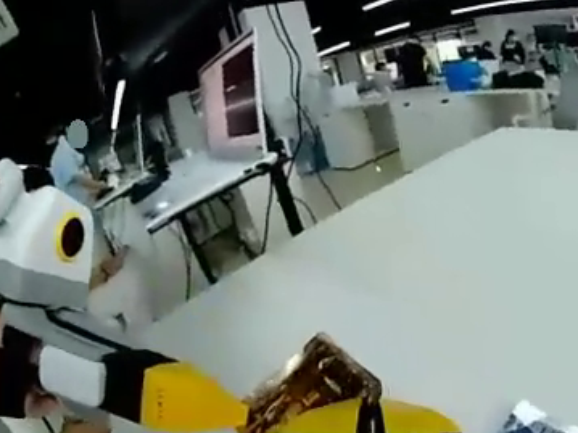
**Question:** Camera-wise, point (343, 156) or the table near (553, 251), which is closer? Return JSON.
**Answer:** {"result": "table near (553, 251)"}

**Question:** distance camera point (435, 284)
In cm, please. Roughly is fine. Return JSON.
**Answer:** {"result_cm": 34}

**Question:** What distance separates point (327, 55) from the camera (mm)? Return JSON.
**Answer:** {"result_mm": 5064}

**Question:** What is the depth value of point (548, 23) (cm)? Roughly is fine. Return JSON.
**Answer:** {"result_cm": 330}

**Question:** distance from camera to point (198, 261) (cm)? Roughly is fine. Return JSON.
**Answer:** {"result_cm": 170}

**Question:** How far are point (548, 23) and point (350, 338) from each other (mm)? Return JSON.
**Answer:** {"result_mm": 5515}

